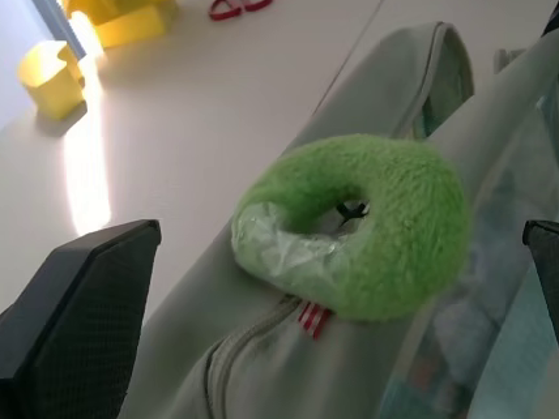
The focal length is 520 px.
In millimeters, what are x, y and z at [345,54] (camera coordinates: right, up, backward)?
(70, 165, -543)

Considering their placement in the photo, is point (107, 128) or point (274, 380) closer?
point (274, 380)

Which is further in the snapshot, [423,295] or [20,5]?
[20,5]

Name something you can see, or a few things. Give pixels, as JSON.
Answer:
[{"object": "green plush keychain", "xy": [355, 223]}]

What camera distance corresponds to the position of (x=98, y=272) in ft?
0.246

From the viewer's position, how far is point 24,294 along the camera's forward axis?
0.070 metres

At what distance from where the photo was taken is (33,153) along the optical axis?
1.891 feet

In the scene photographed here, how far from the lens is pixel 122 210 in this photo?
0.454 meters

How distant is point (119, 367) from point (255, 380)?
0.161ft

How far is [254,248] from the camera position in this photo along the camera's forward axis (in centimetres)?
12.8

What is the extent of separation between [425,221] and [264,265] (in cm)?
3.9

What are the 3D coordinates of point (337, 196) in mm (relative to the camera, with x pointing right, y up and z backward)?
(15, 3, -134)

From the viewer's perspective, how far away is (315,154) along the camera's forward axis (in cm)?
13.9

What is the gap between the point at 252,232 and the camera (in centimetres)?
13.0

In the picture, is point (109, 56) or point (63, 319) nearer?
point (63, 319)

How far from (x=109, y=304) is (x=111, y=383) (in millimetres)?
12

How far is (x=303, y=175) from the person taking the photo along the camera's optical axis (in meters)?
0.137

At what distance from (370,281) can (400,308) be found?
0.033 feet
